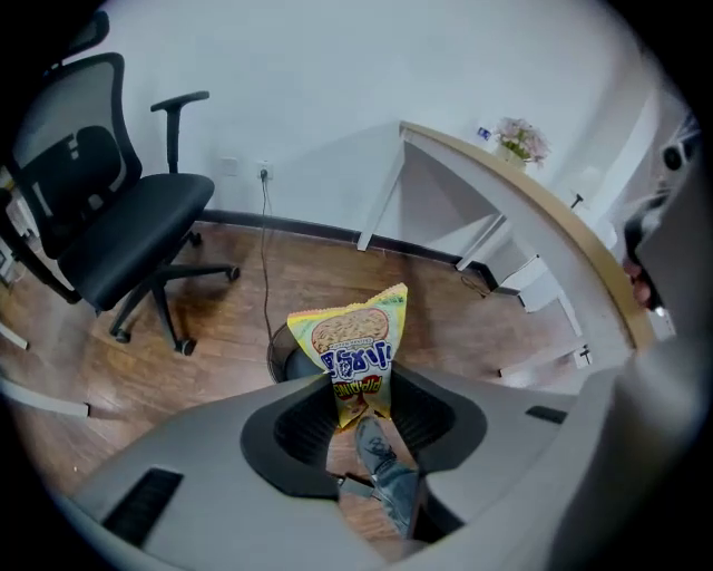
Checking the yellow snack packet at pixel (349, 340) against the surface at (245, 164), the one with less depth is the yellow snack packet at pixel (349, 340).
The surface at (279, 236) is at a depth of 937mm.
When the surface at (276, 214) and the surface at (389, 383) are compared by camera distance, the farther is the surface at (276, 214).
